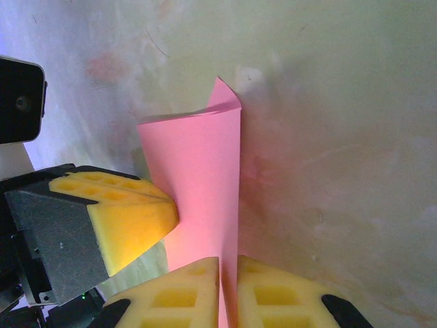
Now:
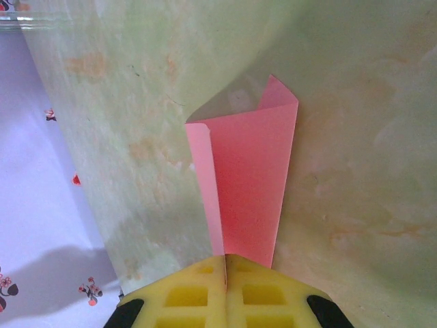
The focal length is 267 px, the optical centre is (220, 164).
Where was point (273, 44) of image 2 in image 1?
[331, 25]
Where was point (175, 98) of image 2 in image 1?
[158, 42]
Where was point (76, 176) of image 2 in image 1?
hidden
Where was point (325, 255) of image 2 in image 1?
hidden
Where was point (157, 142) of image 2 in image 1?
[122, 87]
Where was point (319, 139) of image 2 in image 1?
[347, 177]
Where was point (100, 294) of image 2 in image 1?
hidden
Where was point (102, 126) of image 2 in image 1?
[52, 37]
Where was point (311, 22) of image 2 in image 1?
[410, 17]
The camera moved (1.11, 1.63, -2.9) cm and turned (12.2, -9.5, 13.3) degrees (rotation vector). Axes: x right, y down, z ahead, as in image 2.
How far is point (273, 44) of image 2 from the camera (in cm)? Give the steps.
Same point in image 1: (331, 25)
Lens distortion: small
Without the rotation = (331, 25) rotated by (-12.2, 9.5, -13.3) degrees = (344, 58)
Disparity in x = 344 - 273 = 71 px
Pixels from centre = 344 - 220 = 124 px
Depth = (focal length * move right - pixels from centre * move ahead) / disparity = (267 * 1.11 - 124 * (-2.9)) / 71 = (296.37 - (-359.6)) / 71 = 655.97 / 71 = 9.2 cm
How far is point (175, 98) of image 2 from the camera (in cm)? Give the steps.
Same point in image 1: (158, 42)
Lens distortion: small
Without the rotation = (158, 42) rotated by (-12.2, 9.5, -13.3) degrees = (188, 118)
Disparity in y = 118 - 98 = 20 px
Pixels from centre = 118 - 164 = -46 px
Depth = (focal length * move down - pixels from centre * move ahead) / disparity = (267 * 1.63 - (-46) * (-2.9)) / 20 = (435.21 - 133.4) / 20 = 301.81 / 20 = 15.1 cm
